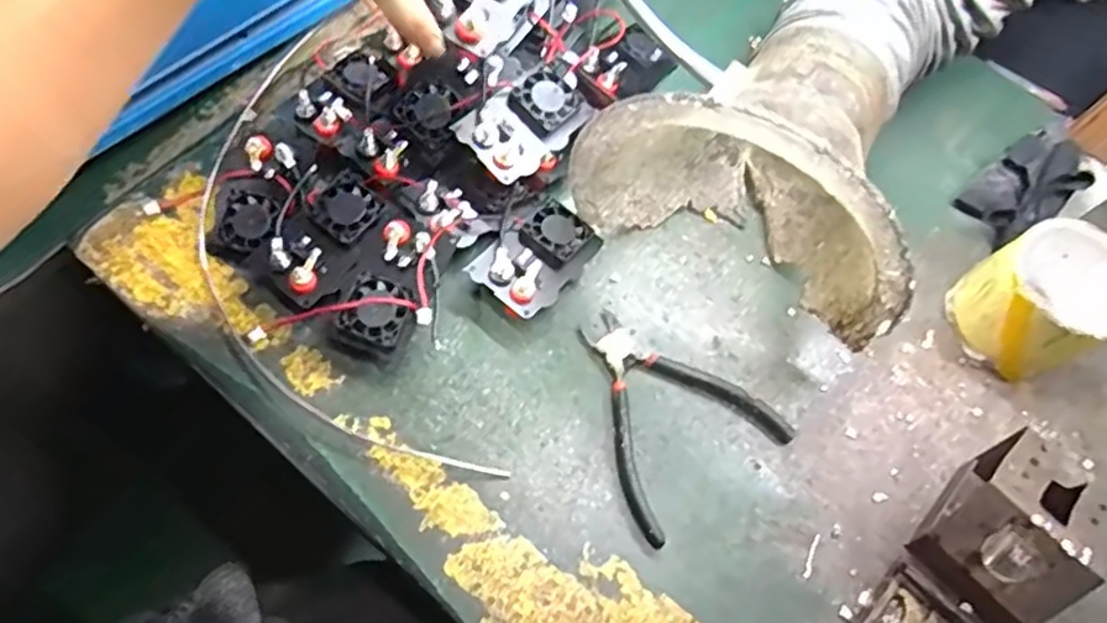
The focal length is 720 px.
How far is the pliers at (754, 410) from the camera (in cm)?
46.3
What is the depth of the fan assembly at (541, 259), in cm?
49.2
